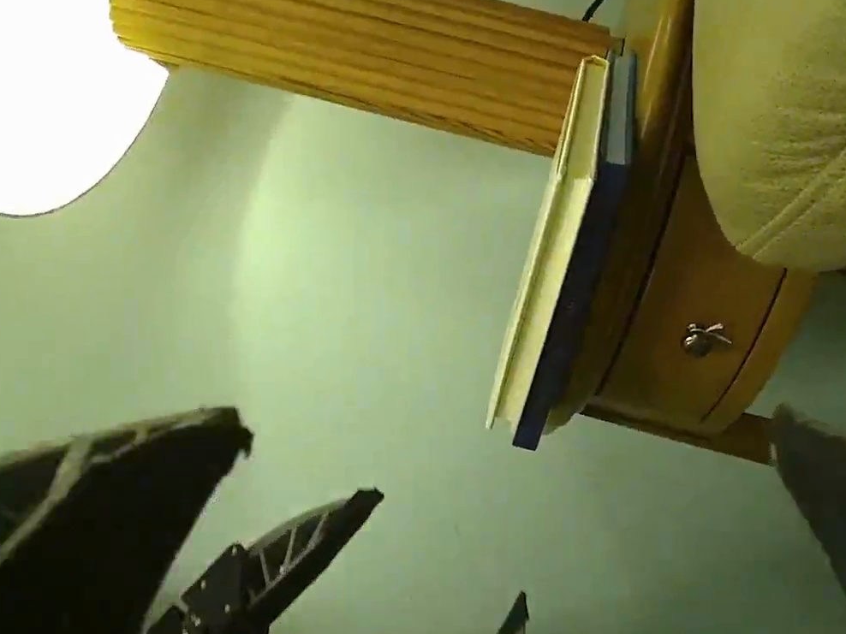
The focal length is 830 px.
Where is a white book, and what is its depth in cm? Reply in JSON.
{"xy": [572, 178], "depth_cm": 42.6}
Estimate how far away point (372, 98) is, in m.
0.686
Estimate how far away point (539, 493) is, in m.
0.938
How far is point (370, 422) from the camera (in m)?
0.952
